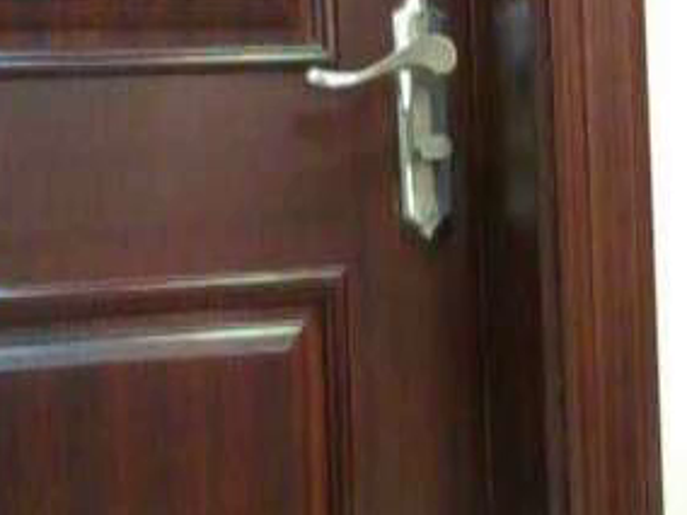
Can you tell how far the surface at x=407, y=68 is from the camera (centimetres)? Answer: Somewhere near 61.6 cm.
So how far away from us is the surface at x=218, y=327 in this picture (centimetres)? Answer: Estimated at 61.0 cm.
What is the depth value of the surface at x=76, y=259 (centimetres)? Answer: The depth is 58.4 cm.
